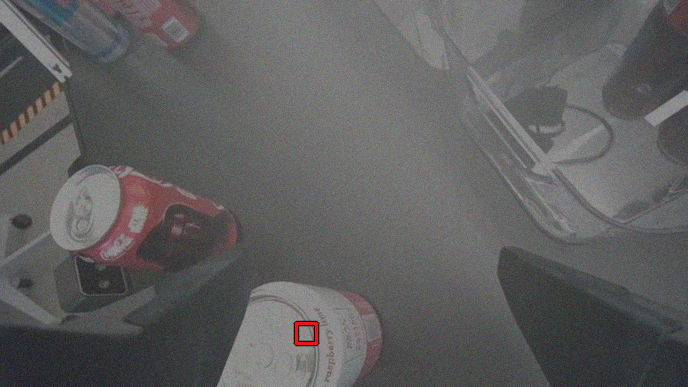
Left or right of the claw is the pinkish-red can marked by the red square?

left

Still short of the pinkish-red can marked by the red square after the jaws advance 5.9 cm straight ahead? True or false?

false

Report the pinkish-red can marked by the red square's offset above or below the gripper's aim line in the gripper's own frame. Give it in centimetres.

down 6 cm

